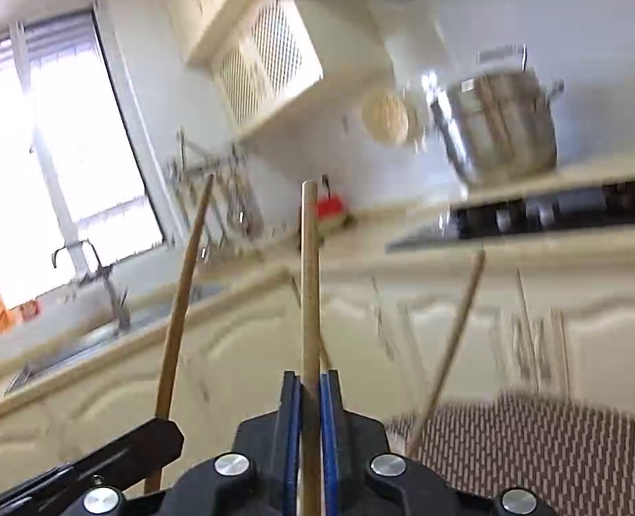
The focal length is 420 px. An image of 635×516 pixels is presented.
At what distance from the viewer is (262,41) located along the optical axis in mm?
1456

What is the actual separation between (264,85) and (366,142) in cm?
47.4

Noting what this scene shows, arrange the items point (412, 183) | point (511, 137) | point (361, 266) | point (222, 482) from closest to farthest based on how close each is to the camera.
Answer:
point (222, 482), point (511, 137), point (361, 266), point (412, 183)

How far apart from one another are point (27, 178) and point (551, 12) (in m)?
1.994

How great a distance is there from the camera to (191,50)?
1695 mm

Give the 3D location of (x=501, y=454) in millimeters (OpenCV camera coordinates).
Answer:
(173, 180, 338)

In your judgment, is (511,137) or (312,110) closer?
(511,137)

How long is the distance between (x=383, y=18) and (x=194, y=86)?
966mm

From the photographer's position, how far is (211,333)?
1.218 meters

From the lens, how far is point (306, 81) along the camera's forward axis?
1349mm

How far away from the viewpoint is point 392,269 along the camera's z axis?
93.6 centimetres

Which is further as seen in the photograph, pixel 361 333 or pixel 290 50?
pixel 290 50

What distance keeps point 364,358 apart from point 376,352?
75 mm

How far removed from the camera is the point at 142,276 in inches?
65.69

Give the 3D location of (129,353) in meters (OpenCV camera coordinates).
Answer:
(-0.521, 0.260, 1.068)

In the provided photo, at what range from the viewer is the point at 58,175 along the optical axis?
1560 mm

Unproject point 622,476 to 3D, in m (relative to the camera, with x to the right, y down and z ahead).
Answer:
(0.247, 0.170, 0.239)

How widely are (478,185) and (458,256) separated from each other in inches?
9.00

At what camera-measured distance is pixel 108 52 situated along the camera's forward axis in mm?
1680

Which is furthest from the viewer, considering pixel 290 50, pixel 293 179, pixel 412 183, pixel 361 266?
pixel 293 179

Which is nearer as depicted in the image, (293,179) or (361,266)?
(361,266)

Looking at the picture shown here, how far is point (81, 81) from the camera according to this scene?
1632mm

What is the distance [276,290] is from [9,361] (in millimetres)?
1132
